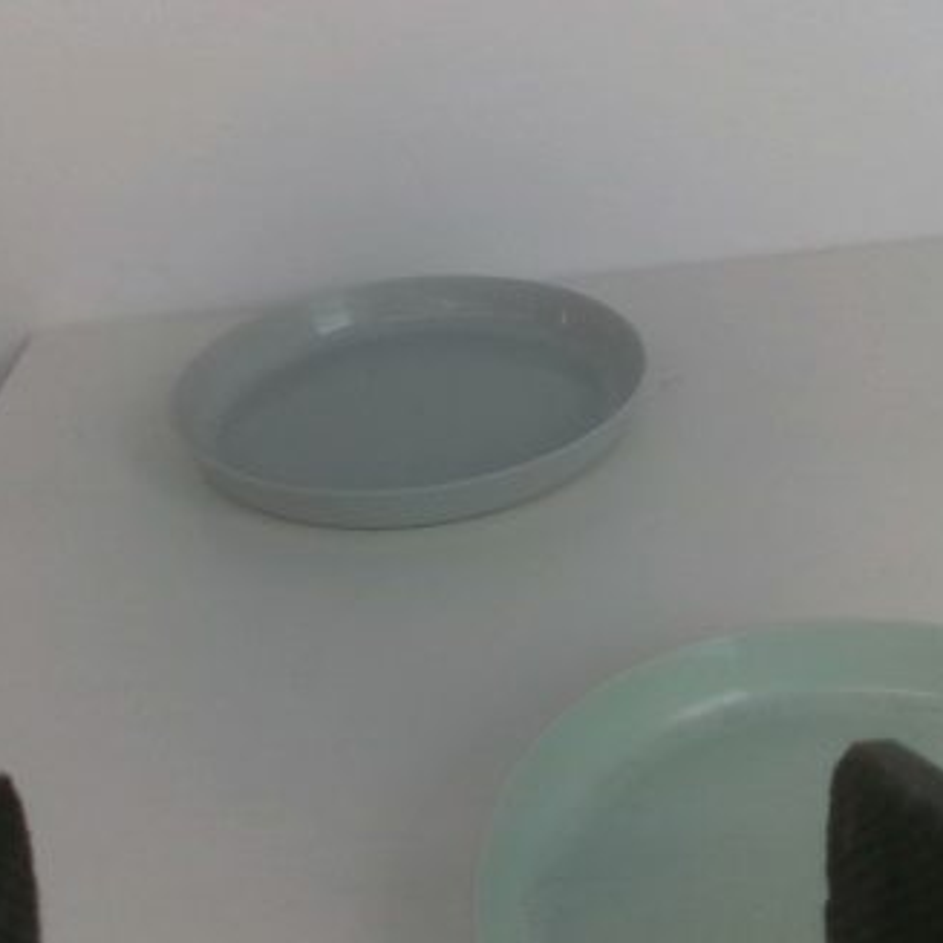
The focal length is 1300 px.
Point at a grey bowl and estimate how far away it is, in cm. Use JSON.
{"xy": [410, 402], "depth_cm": 54.3}
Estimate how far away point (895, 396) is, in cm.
49.9
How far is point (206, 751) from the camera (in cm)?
36.6
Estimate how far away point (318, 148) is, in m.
0.609
